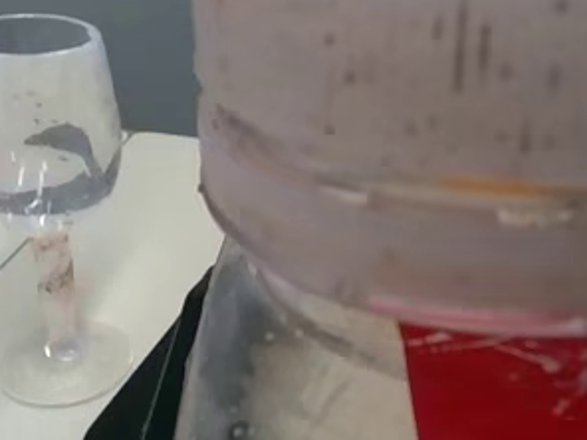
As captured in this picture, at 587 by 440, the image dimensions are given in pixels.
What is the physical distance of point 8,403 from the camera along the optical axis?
38.0cm

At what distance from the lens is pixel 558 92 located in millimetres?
62

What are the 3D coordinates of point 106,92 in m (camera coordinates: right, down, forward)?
(-0.080, -0.056, 0.347)

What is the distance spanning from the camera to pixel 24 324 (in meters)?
0.433

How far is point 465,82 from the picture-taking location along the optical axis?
0.208ft

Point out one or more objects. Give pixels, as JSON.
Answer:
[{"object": "wine glass", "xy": [42, 201]}]

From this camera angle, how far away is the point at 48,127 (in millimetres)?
329

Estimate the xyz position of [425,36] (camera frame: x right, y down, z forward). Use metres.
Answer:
(0.011, -0.015, 0.063)

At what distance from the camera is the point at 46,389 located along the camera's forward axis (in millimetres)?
387

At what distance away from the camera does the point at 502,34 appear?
0.201 feet

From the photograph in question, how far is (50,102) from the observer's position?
1.070 ft
